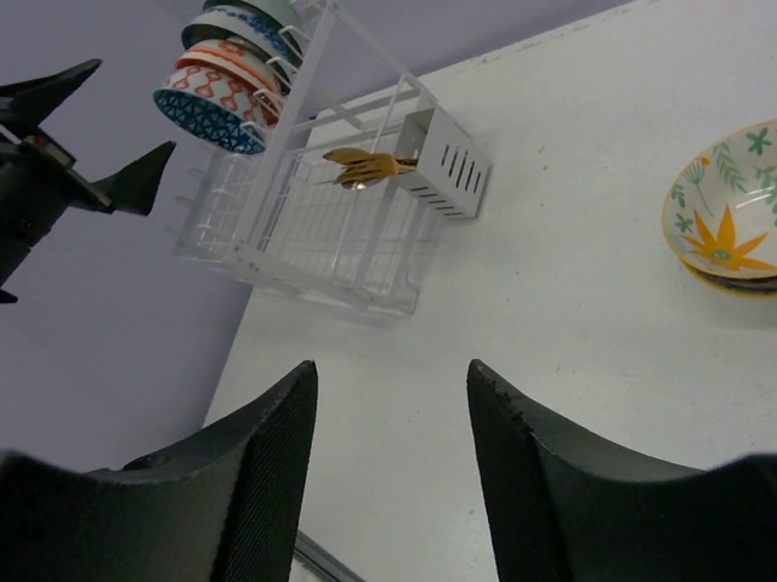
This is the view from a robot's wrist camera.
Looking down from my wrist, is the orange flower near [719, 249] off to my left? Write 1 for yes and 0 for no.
0
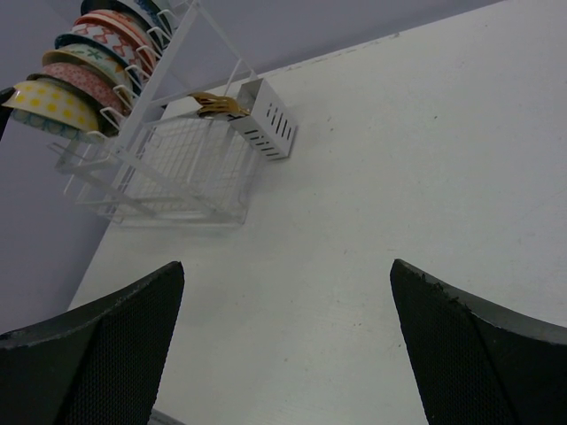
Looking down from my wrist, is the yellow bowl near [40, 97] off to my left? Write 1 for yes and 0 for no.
1
